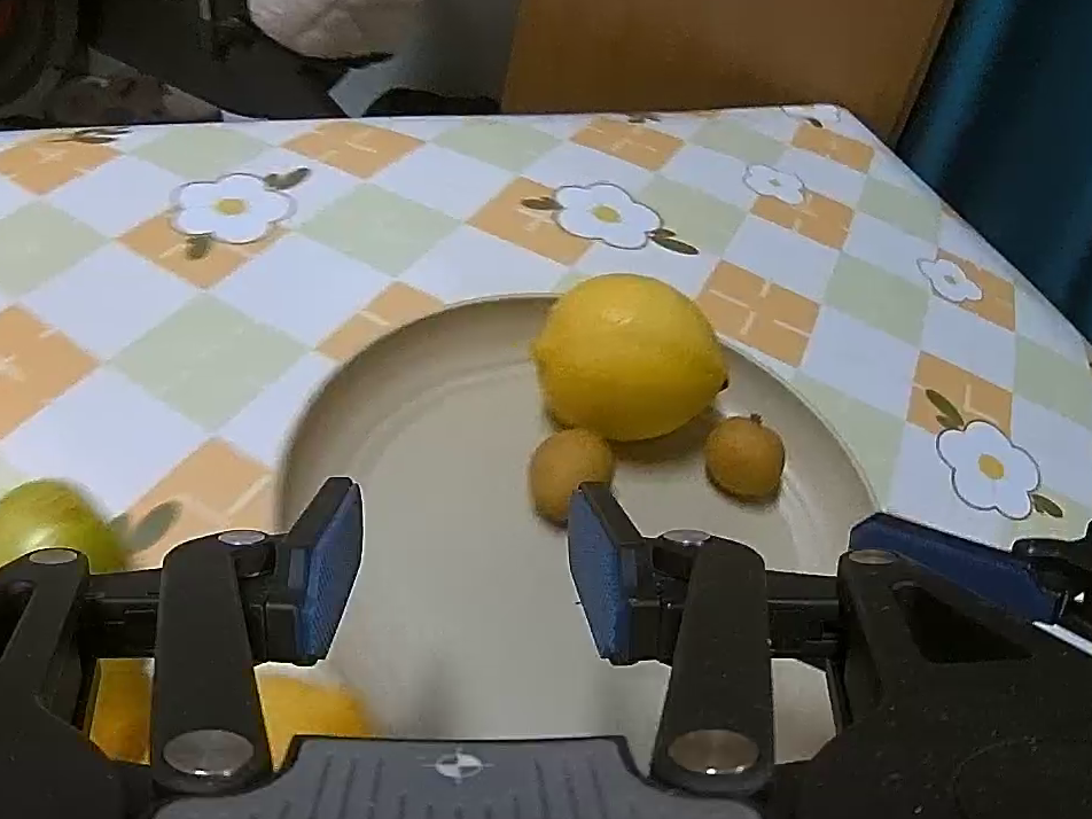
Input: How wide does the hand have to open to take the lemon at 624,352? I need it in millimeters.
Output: 60 mm.
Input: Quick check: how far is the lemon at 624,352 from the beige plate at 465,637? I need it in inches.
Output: 4.0 in.
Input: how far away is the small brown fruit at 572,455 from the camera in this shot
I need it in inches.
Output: 10.2 in.
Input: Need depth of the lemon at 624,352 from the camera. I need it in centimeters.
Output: 26.8 cm.
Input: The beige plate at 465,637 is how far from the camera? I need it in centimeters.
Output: 23.4 cm.
